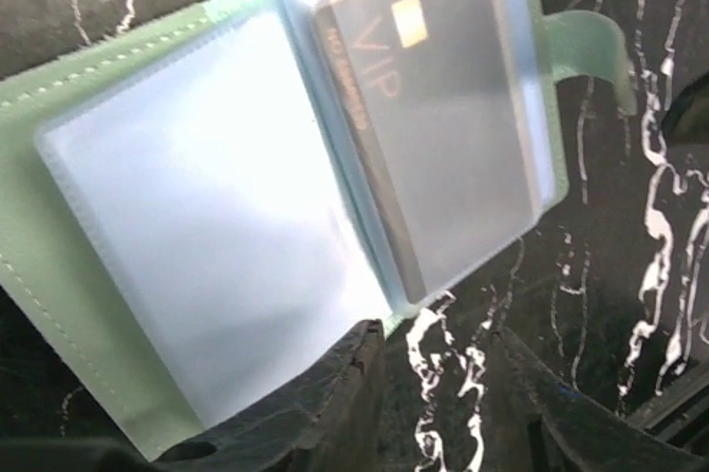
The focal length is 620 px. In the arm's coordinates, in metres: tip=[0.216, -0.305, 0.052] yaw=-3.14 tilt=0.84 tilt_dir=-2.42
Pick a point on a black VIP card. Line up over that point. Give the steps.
Black VIP card: pixel (409, 33)
Going straight down, the gripper lands at: (358, 298)
Offset right in the image ≈ 0.015 m
Offset up in the image ≈ 0.069 m
Image right, in the arm's axes = (cos(yaw), sin(yaw)) = (cos(-3.14), sin(-3.14)) = (-1.000, -0.002)
Image up, in the arm's axes = (-sin(yaw), cos(yaw)) = (0.002, -1.000)
Move = offset right × image right + offset up × image up = 0.015 × (-1.000, -0.002) + 0.069 × (0.002, -1.000) = (-0.015, -0.069) m
New position = tip + move = (0.216, -0.305) + (-0.015, -0.069) = (0.201, -0.374) m
Length of the move = √((-0.015)² + (-0.069)²) = 0.071 m
Lined up already (within 0.02 m)? 0.071 ≥ 0.02, so no
